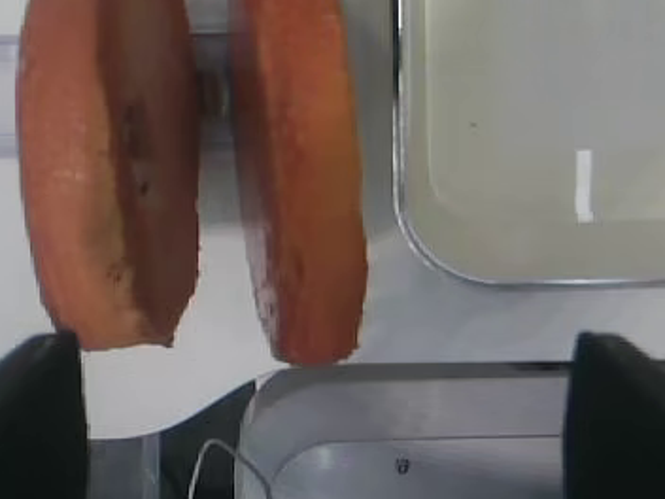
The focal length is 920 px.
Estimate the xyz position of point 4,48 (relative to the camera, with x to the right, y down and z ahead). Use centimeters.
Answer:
(-9.1, -5.6, 25.3)

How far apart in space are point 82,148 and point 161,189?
0.117ft

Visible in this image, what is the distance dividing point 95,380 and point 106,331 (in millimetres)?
118

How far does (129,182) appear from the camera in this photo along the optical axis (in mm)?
175

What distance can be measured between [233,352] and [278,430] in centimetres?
27.7

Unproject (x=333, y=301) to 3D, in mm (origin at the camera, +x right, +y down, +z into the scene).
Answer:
(0, 10, 177)

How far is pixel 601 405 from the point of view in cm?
10.8

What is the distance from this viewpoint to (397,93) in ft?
0.826

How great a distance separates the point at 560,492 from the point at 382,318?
31.6 cm

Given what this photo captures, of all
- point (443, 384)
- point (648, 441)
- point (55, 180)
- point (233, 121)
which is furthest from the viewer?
point (443, 384)

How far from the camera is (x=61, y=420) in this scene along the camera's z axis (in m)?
0.112

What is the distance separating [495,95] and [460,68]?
0.013 meters

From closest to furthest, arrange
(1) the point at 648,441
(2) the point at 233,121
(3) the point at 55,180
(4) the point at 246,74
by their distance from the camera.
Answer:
(1) the point at 648,441 < (3) the point at 55,180 < (4) the point at 246,74 < (2) the point at 233,121

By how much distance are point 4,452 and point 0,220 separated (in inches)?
7.48

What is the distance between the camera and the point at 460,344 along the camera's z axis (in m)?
0.287

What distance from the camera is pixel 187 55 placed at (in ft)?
0.766

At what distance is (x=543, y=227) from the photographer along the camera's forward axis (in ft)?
0.879

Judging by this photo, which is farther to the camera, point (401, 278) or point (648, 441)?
point (401, 278)

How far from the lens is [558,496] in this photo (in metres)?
0.556

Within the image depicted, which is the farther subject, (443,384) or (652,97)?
(443,384)

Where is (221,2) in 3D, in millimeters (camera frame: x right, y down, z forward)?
(-31, -68, 250)

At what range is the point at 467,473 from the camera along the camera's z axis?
0.555 m
